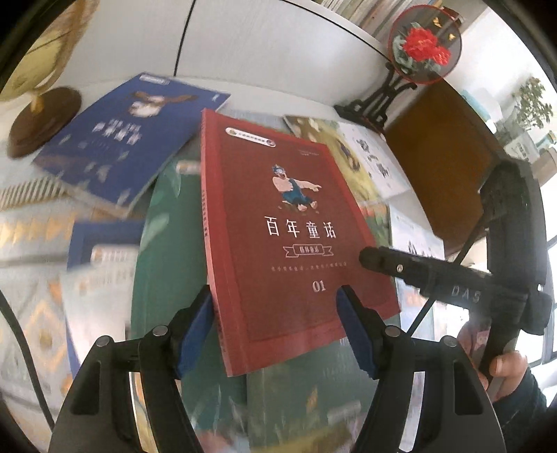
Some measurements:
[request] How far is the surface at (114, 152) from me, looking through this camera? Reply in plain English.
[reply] The range from the camera to the surface at (114, 152) is 14.8 centimeters.
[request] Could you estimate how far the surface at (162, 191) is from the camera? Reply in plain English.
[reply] The z-distance from the camera to the surface at (162, 191) is 15.1 centimeters.
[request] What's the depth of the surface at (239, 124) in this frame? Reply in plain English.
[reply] From where the picture was taken, the surface at (239, 124) is about 19.7 centimeters away.
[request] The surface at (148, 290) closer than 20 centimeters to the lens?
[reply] Yep.
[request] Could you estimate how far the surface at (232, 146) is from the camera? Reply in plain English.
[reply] From the viewpoint of this photo, the surface at (232, 146) is 17.4 centimeters away.
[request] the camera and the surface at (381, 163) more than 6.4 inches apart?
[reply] Yep.
